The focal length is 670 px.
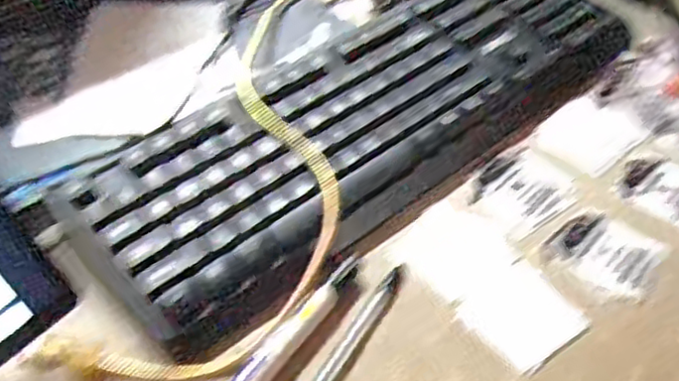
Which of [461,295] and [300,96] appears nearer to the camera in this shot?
[461,295]

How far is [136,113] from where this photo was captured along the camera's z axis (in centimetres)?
45.9

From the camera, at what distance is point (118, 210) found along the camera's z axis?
0.378 m

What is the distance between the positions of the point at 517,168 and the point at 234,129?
18.9cm

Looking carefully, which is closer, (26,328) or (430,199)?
(26,328)

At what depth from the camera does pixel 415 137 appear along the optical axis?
1.418ft

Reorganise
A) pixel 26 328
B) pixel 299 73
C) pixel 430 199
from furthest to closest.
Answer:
pixel 299 73 > pixel 430 199 > pixel 26 328

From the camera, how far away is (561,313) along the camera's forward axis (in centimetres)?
37.1

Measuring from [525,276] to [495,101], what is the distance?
13.6 cm

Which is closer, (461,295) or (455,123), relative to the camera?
(461,295)

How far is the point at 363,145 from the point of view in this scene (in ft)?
1.387

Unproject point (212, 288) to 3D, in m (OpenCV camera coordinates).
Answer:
(-0.067, 0.052, 0.355)

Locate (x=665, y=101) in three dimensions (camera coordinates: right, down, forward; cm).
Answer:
(23.8, -6.5, 48.2)

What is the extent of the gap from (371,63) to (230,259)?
0.190m

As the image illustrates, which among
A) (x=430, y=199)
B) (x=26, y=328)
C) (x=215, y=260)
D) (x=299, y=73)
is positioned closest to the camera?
(x=26, y=328)

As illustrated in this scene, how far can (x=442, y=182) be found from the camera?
0.425m

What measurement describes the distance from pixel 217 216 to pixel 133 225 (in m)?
0.046

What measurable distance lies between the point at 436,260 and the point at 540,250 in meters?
0.065

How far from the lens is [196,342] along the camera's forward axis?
13.50 inches

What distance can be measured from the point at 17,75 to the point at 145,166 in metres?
0.150

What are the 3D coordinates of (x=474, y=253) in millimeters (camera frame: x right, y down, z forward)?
(81, 38, 399)

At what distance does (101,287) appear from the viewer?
0.350m

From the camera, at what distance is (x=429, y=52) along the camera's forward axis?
19.26 inches
